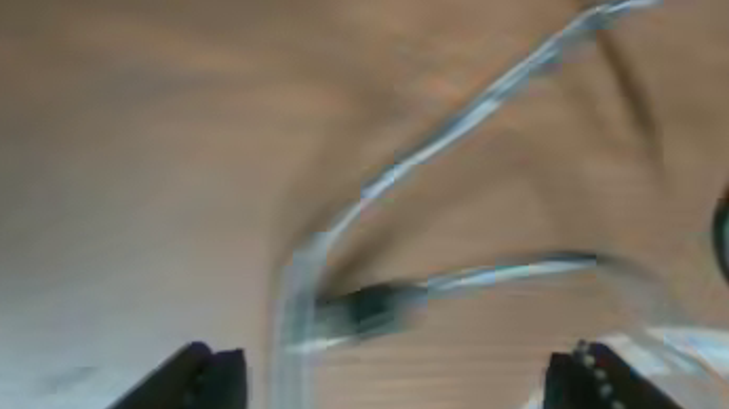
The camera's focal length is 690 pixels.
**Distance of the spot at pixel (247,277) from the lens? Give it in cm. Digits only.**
21.1

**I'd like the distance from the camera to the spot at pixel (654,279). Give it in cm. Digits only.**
29.7

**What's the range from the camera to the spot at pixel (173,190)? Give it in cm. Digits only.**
19.7

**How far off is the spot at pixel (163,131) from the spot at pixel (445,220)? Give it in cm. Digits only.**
10.1

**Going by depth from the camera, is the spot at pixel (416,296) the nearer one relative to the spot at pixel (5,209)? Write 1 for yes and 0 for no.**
0

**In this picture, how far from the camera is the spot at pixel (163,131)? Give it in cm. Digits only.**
19.4

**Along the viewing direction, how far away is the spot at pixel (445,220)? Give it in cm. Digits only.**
24.1

